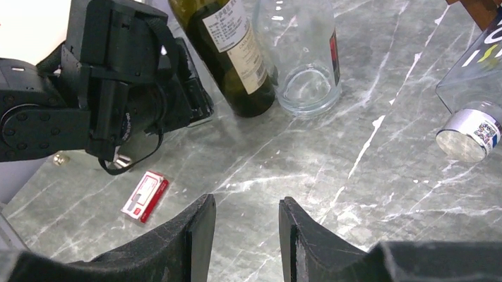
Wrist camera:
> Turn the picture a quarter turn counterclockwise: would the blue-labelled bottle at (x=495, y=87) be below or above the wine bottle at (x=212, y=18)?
above
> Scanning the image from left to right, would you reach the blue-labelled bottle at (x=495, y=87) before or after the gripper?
after
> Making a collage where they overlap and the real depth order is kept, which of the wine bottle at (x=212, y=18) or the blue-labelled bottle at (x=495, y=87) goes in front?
the blue-labelled bottle
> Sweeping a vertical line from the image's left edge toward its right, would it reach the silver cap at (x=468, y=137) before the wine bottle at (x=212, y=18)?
no
